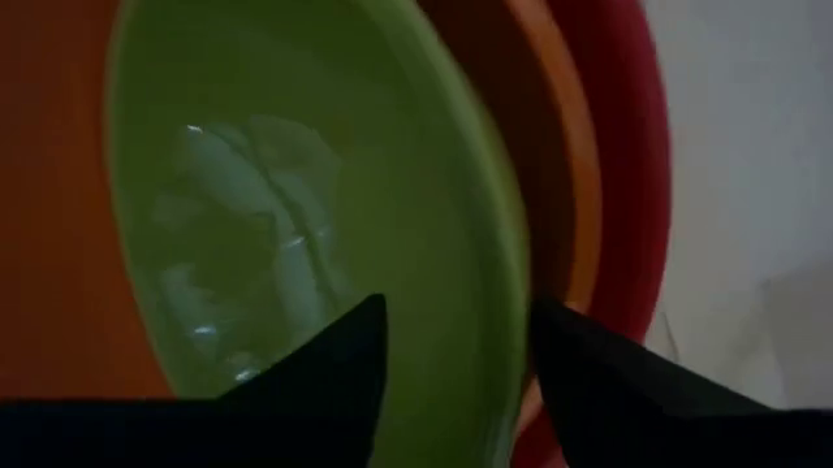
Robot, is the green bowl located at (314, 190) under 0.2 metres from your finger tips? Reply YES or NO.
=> YES.
